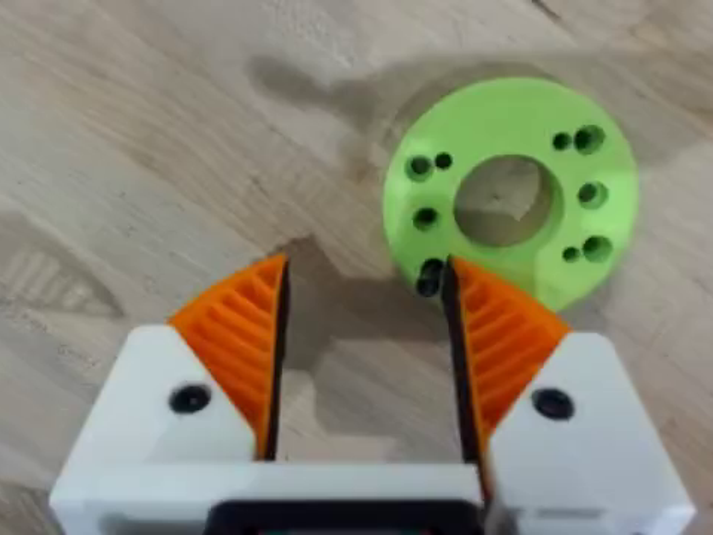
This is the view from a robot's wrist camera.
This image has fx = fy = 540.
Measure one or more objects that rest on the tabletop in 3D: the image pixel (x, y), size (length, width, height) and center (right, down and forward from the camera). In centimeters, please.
green plastic ring: [590, 162], [8.6, 7.5, 2.2], [5.5, -2.9, 19.9] cm

